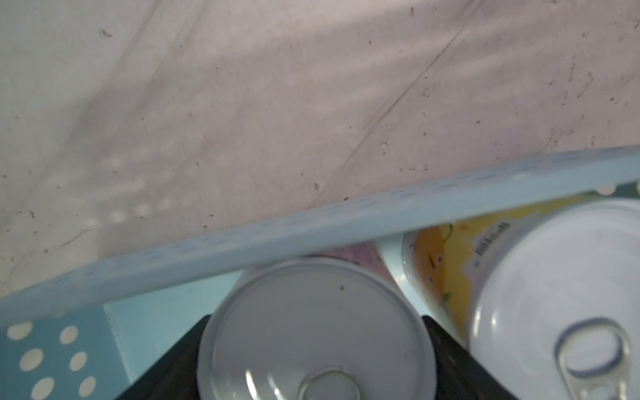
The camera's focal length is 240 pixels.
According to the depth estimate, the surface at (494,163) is 12.8 centimeters from the camera.
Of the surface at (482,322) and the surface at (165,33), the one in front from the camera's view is the surface at (482,322).
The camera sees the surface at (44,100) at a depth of 13.4 centimeters.
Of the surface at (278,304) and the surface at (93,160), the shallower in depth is the surface at (278,304).
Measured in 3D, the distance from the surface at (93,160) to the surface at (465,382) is 19.8 centimeters.
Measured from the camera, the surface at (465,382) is 6.9 centimeters away.
